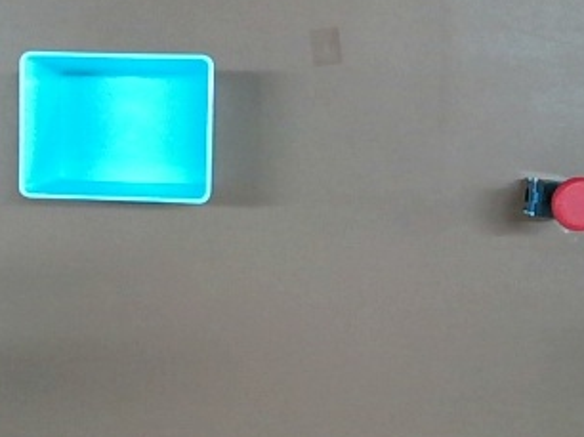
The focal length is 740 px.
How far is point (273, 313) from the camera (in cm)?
61.4
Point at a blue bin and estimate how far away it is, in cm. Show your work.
Position in the image: (113, 123)
Opposite edges: (20, 125), (213, 129)
Size in the image = √((213 - 20)² + (129 - 125)²) = 193 px
Real size ≈ 15.0 cm
Depth = focal length · real size / size in the image = 740 · 15.0 / 193 = 57.5 cm
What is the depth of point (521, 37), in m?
0.59
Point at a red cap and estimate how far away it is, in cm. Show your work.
Position in the image: (579, 199)
Opposite edges: (580, 176), (580, 229)
Size in the image = 229 - 176 = 53 px
Real size ≈ 3.8 cm
Depth = focal length · real size / size in the image = 740 · 3.8 / 53 = 53.1 cm
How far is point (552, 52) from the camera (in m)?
0.59
